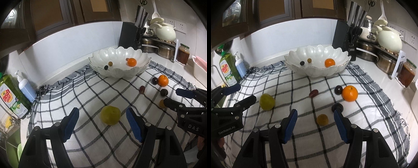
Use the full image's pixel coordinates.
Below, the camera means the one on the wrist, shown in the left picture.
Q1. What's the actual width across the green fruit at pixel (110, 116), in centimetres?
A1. It measures about 4.8 centimetres.

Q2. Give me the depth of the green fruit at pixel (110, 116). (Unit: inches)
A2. The green fruit at pixel (110, 116) sits about 6.3 inches away.

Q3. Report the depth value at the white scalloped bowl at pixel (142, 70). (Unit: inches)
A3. Roughly 10.4 inches.

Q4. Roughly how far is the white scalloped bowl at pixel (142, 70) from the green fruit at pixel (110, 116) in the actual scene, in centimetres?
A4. Somewhere around 20.9 centimetres.

